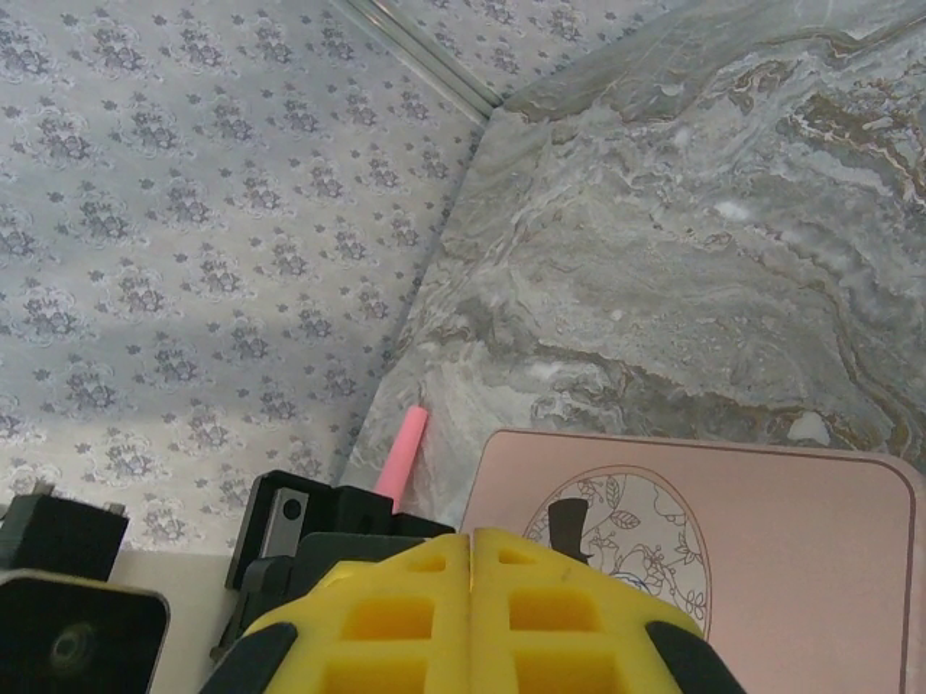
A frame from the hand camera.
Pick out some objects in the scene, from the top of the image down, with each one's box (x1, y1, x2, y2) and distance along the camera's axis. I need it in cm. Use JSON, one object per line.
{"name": "pink stick", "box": [373, 406, 428, 512], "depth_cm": 56.0}
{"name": "pink rectangular board", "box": [463, 431, 926, 694], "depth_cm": 20.7}

